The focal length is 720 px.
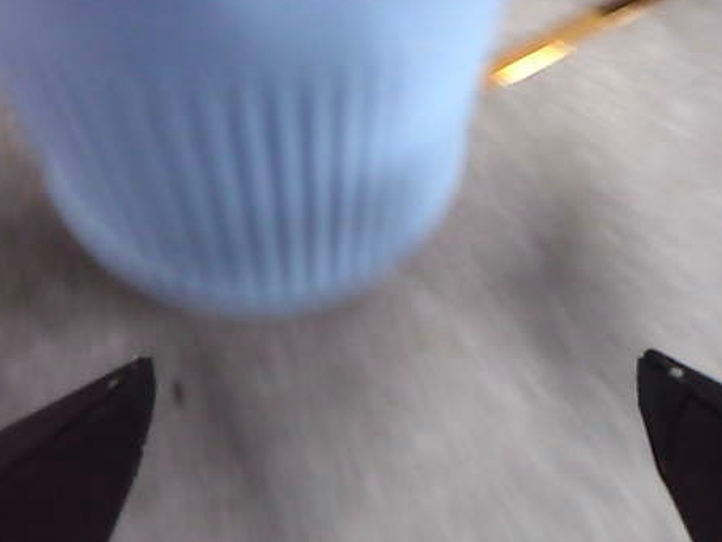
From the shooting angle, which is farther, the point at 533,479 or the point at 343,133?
the point at 533,479

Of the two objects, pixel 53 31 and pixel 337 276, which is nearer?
pixel 53 31

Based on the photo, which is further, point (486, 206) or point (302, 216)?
point (486, 206)

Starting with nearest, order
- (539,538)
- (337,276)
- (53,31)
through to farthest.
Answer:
1. (53,31)
2. (337,276)
3. (539,538)

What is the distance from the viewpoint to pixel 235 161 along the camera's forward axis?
102mm

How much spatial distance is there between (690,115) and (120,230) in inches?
6.19

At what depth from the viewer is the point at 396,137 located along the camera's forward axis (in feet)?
0.34

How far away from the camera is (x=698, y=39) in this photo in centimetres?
20.3

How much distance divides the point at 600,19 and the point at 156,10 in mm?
162

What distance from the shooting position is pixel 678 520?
18.7 cm

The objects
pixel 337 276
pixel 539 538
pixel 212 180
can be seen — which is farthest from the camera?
pixel 539 538

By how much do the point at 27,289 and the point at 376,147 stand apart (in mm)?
126

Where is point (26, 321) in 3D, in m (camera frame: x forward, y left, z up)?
(0.191, 0.085, -0.013)

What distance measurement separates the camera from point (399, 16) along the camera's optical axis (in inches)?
3.28

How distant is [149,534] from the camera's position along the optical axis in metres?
0.19

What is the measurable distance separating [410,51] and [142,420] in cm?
7.9

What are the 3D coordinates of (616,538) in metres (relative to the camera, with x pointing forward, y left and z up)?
(0.187, -0.065, -0.068)

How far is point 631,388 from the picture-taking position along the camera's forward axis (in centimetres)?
19.1

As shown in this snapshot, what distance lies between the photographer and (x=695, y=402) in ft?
0.36

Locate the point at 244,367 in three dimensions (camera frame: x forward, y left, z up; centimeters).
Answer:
(19.1, 3.0, -2.5)

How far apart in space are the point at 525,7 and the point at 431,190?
0.10 m

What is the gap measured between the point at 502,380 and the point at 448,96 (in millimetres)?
103

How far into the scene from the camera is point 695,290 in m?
0.19
